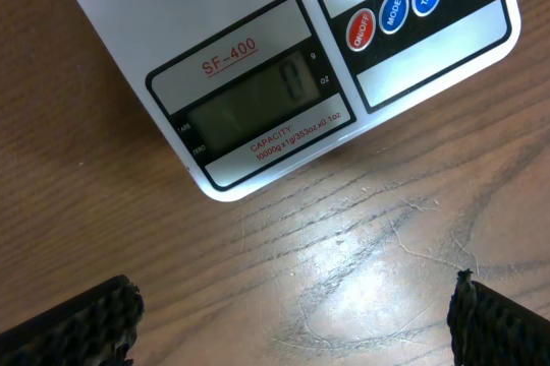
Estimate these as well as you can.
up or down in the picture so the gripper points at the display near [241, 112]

Up.

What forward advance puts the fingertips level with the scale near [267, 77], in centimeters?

About 6.6 cm.

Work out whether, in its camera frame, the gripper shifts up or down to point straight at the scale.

Up.

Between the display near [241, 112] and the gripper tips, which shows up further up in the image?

The display near [241, 112].

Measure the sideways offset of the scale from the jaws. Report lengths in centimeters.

Left 1.1 cm.

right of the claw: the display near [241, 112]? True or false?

False.

